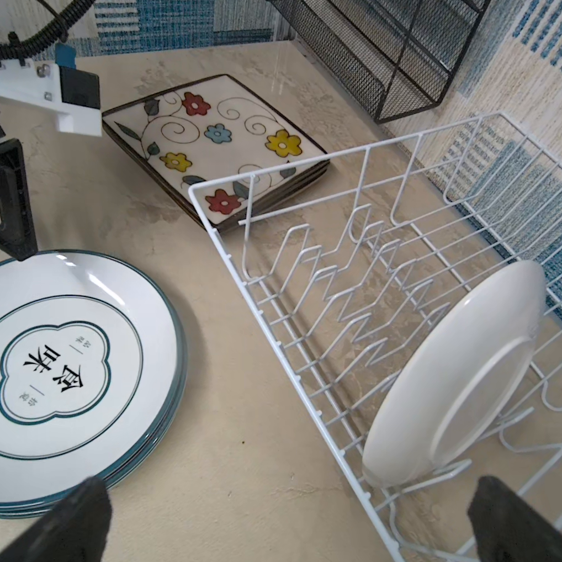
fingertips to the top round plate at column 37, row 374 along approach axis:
19.2 centimetres
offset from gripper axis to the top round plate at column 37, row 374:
Left: 22.0 centimetres, down: 11.3 centimetres
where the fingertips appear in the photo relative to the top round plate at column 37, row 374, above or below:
Below
